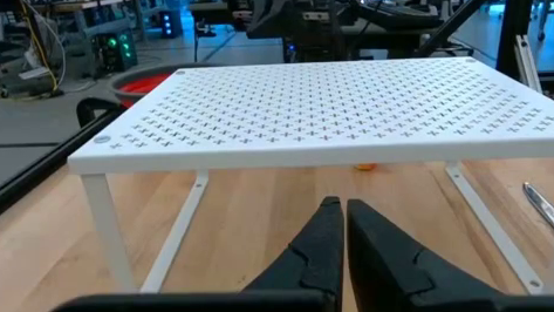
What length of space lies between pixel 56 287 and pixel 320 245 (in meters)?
0.33

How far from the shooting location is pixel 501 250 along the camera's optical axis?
304mm

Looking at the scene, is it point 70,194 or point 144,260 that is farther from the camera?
point 70,194

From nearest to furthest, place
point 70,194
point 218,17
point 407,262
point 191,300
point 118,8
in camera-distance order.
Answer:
point 191,300
point 407,262
point 70,194
point 218,17
point 118,8

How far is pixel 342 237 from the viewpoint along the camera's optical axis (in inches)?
3.14

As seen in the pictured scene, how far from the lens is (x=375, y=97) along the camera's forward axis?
0.28 metres

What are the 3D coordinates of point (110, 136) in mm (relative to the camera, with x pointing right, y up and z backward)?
(-106, 13, -250)

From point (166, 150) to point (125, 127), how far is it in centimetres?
5.7

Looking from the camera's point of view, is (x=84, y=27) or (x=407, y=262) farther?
(x=84, y=27)

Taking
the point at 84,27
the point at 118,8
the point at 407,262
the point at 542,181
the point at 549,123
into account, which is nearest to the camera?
the point at 407,262

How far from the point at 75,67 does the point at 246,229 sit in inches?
186.47

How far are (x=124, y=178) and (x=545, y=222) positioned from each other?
470 mm

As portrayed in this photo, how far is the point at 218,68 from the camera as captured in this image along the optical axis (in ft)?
1.32

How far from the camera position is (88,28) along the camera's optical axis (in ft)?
14.29

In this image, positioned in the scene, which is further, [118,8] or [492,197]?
[118,8]

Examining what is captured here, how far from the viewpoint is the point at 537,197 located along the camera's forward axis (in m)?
0.37

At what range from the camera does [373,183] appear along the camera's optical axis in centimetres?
42.9

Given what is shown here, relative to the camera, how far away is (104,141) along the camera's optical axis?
0.24 m

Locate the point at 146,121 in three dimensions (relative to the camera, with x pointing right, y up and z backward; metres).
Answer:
(-0.091, 0.024, -0.273)

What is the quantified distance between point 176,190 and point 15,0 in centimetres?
424.3

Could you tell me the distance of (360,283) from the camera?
0.08 meters

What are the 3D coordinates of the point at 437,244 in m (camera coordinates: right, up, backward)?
(0.142, -0.078, -0.326)

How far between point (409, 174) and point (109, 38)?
4792 millimetres
